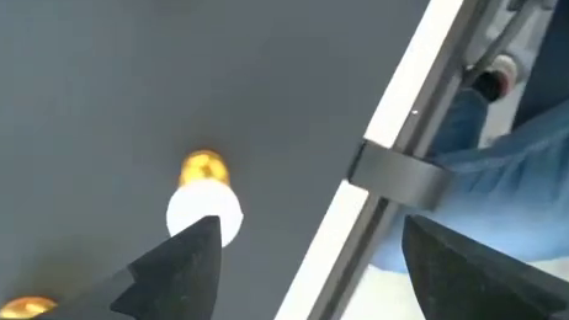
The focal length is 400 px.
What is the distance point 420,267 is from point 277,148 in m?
0.116

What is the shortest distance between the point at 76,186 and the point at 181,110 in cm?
6.2

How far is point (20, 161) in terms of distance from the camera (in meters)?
0.178

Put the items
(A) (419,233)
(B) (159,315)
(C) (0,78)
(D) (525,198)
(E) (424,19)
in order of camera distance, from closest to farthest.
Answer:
(B) (159,315) < (A) (419,233) < (C) (0,78) < (E) (424,19) < (D) (525,198)

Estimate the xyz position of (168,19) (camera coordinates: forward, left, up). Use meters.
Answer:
(0.176, 0.052, 0.063)

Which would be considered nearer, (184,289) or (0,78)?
(184,289)

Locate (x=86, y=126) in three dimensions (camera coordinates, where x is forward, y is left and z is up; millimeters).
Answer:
(180, 91, 16)

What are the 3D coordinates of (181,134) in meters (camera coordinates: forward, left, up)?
(0.190, 0.049, 0.012)

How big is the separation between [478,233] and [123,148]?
212 millimetres

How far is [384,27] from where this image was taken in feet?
0.644

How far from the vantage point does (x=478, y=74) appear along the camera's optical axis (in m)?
0.213

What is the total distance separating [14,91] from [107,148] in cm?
4.6

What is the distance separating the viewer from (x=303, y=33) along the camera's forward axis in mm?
189

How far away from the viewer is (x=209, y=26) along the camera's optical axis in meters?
0.180

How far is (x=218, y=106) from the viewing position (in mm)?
190

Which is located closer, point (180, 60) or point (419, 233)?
point (419, 233)

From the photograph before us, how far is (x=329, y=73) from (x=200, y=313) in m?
0.140

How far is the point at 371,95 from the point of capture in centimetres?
20.4

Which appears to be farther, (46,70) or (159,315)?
(46,70)

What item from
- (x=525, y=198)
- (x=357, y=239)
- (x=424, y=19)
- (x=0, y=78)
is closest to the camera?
(x=0, y=78)

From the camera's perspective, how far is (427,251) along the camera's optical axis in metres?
0.091

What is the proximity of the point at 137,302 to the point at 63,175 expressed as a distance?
14.8 centimetres

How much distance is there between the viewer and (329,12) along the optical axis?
189 millimetres
